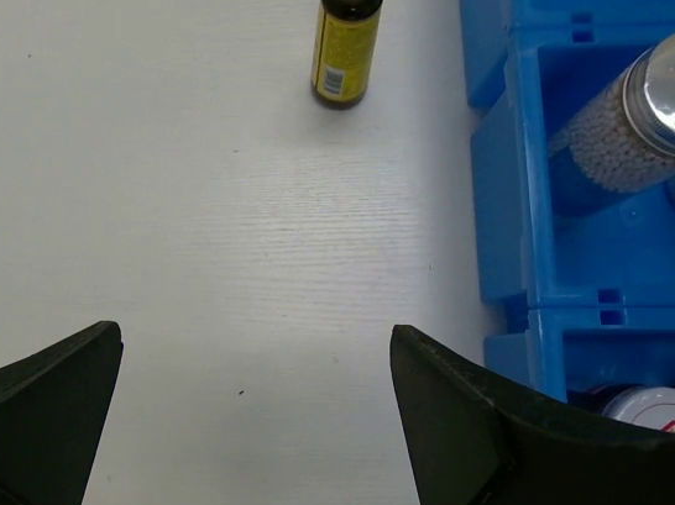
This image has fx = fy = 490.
From the fingertips, the distance to the silver lid at pixel (648, 89) comes to 20.9 centimetres.
The fingertips would draw even with the silver-lidded jar at pixel (613, 151) after a forward move of 12.2 centimetres.
Aligning the TCP with the silver-lidded jar at pixel (613, 151) requires a shift to the right.
